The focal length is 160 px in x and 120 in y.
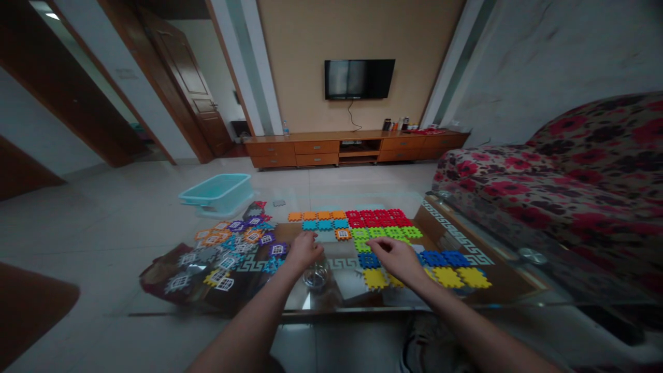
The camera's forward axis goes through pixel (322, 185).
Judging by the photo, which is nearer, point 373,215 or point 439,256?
point 439,256

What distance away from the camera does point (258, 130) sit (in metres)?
1.996

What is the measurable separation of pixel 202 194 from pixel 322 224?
469mm

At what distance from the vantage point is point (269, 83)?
1626mm

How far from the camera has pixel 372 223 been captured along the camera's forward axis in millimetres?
579

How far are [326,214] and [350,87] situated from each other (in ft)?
16.659

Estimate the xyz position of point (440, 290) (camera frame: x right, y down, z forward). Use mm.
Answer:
(192, 227, 262)

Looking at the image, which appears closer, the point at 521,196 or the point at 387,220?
the point at 387,220

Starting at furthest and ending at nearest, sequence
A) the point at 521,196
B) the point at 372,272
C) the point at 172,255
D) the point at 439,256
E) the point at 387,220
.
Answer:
1. the point at 521,196
2. the point at 172,255
3. the point at 387,220
4. the point at 439,256
5. the point at 372,272

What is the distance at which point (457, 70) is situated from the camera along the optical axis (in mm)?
1622

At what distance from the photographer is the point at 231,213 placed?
660mm

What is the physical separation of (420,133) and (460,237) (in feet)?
5.814

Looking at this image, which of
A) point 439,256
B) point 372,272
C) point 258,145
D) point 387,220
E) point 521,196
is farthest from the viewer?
point 258,145

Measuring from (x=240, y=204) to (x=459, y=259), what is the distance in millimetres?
801

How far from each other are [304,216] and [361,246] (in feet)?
0.840

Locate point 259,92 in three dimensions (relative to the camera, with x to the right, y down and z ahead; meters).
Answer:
(-0.664, -1.293, 1.683)

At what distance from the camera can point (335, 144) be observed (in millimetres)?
1814

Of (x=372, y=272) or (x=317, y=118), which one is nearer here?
(x=372, y=272)

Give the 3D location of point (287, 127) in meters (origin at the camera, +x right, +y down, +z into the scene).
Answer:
(-0.444, -0.966, 2.025)

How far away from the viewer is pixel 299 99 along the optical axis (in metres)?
1.832

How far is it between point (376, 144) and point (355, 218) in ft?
6.397

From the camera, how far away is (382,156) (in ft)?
6.356

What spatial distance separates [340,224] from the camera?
57.8 centimetres
